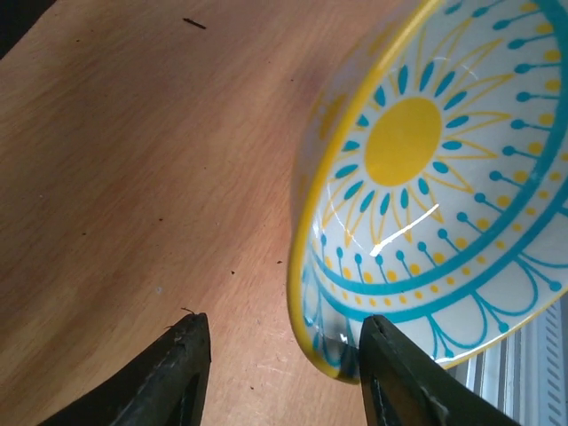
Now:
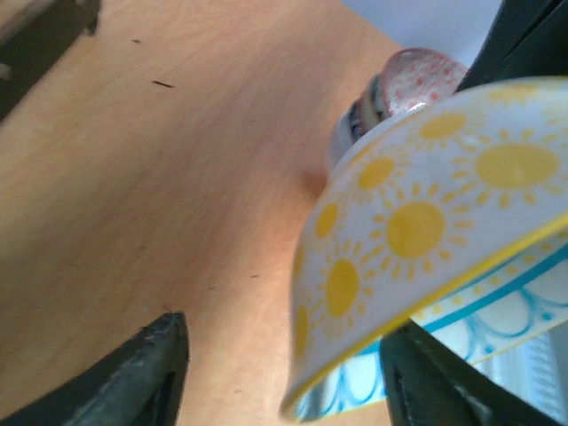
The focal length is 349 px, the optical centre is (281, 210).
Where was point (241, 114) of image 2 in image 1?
[279, 72]
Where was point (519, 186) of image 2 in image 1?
moved
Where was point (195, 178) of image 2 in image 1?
[224, 143]
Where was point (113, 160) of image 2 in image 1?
[134, 111]
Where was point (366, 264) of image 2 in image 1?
moved
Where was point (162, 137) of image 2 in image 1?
[191, 89]
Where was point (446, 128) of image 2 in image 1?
moved
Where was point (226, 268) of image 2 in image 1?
[250, 250]
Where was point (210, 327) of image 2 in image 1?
[229, 314]
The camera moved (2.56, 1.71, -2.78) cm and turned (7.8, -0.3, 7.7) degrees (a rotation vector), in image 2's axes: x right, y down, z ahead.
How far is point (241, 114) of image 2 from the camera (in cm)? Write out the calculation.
In image 1: (279, 72)
Lens distortion: small
Corrected for the turn = (279, 72) rotated by (-7.8, 0.3, -7.7) degrees = (266, 126)
Shift in x = 266 - 241 = 25 px
Pixels from centre = 266 - 281 = -15 px
Depth = (focal length × move right - pixels from centre × move ahead) / shift = (349 × 2.56 - (-15) × (-2.78)) / 25 = (893.44 - 41.7) / 25 = 851.74 / 25 = 34.1 cm
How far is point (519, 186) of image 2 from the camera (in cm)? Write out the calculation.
In image 1: it moved, so can't triangulate
Depth by eye ≈ 6.2 cm
